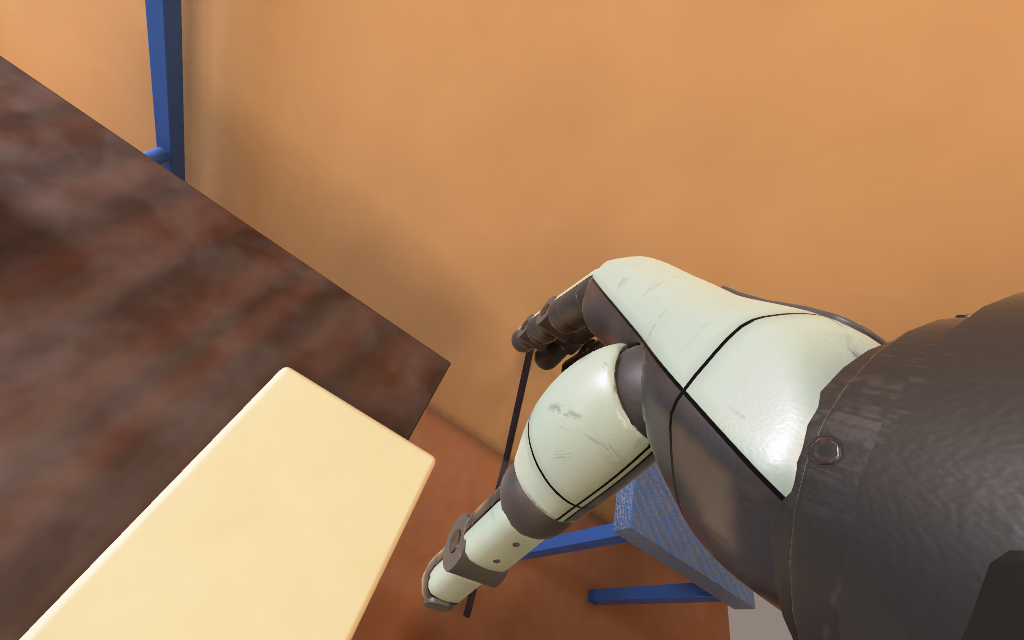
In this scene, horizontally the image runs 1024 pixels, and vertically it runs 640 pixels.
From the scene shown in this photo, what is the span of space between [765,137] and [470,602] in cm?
105.5

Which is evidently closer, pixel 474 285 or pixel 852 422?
pixel 852 422

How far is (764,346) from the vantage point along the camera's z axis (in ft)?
0.205

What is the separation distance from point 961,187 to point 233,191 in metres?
1.198

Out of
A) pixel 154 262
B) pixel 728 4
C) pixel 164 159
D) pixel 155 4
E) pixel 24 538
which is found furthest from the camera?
pixel 164 159

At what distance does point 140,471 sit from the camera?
0.219 metres

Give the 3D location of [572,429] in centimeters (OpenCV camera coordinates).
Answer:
(1.4, 2.5, 9.0)

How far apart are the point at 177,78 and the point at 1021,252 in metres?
1.256

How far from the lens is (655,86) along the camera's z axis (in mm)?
504

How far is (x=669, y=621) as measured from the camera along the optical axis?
4.129 feet

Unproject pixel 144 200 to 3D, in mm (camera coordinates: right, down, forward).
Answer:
(-272, -88, 293)

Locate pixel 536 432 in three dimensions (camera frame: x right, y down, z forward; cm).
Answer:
(0.6, 2.8, 9.8)

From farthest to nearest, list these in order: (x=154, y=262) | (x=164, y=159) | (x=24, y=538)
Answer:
(x=164, y=159)
(x=154, y=262)
(x=24, y=538)

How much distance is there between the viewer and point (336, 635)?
218 mm

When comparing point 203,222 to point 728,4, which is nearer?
point 203,222

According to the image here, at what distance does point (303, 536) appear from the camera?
0.762 feet

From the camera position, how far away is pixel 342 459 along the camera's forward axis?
265mm

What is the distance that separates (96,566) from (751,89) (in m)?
0.688

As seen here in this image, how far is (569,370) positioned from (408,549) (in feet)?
3.446

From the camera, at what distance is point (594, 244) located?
674 millimetres

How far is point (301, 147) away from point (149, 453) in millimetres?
655

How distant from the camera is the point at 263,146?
2.442 feet

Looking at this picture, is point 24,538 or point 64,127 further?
point 64,127
